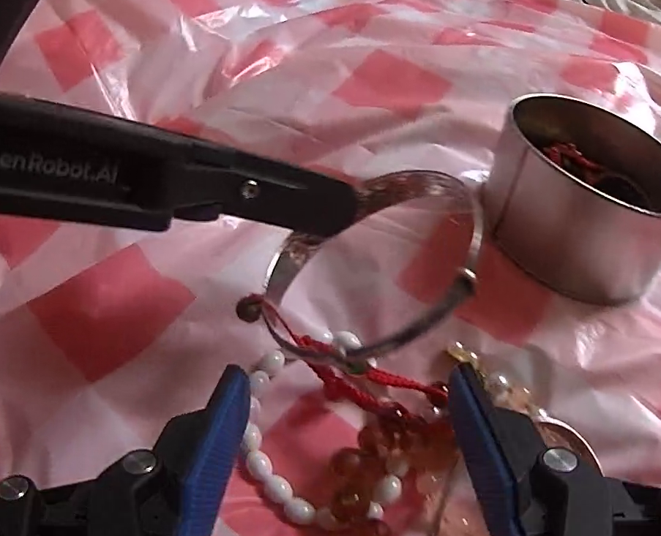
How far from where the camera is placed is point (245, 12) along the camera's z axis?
34.8cm

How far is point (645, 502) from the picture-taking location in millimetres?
64

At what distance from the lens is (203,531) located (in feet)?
0.24

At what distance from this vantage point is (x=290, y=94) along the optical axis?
0.866 ft

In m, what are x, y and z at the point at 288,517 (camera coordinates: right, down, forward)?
(-0.013, 0.075, 0.120)

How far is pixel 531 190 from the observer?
0.16m

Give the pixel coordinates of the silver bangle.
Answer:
(406, 258)

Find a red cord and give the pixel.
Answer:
(370,379)

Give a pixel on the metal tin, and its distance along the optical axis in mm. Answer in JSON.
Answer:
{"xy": [589, 207], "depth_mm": 144}

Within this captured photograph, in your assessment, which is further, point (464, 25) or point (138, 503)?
point (464, 25)

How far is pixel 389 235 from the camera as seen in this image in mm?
193

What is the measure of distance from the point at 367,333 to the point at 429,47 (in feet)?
0.71

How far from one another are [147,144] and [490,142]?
208 mm

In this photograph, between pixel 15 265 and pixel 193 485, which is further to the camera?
pixel 15 265

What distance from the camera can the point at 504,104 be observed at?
0.26 meters

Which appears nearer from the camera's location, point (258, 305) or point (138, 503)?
point (138, 503)

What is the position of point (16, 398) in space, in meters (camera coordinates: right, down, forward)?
(-0.121, 0.050, 0.137)

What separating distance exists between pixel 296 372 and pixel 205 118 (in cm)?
18.7

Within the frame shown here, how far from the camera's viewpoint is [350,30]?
13.23 inches

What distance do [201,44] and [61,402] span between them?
27.3cm
